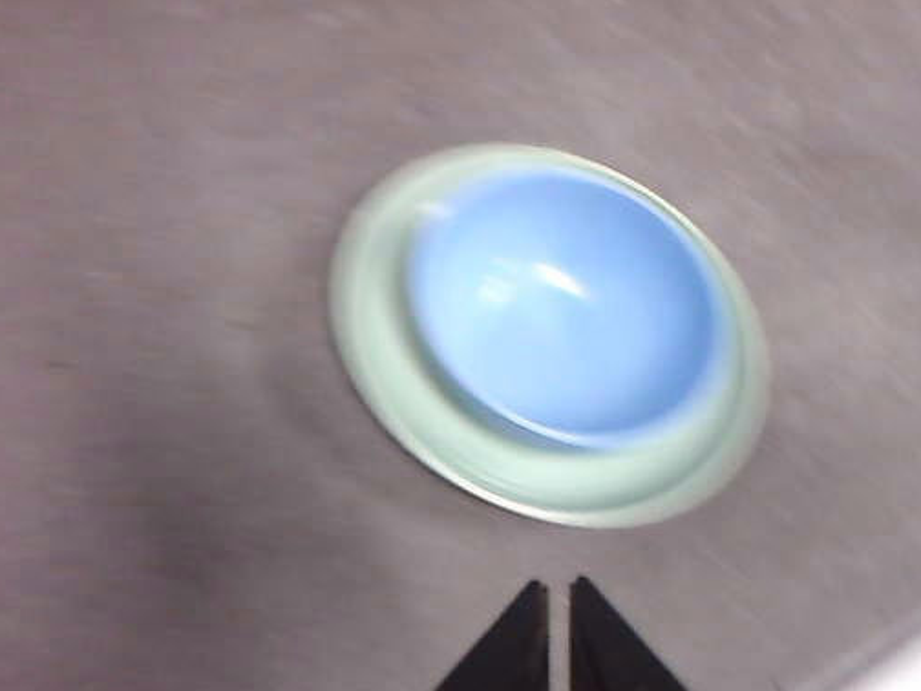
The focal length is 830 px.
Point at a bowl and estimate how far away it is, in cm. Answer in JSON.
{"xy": [565, 302], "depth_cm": 41.2}
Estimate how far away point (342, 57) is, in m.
0.460
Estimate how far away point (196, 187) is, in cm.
39.8
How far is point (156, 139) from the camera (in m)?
0.405
